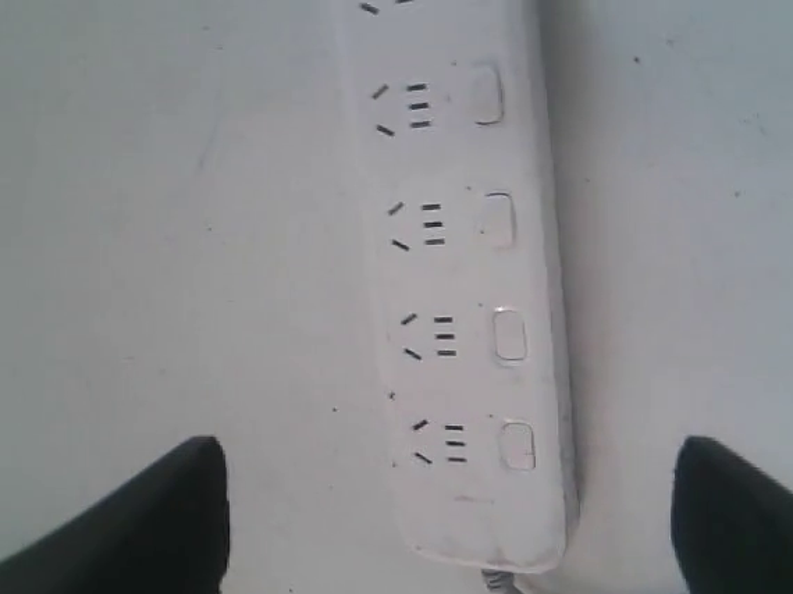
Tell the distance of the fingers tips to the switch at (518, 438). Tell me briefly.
The gap is 5.1 in.
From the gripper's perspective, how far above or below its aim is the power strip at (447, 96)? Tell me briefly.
Go 2.2 in up.
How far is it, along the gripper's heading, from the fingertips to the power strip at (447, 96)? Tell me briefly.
It's 5.6 in.
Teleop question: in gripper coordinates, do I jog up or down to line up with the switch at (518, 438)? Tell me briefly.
You'd move down.
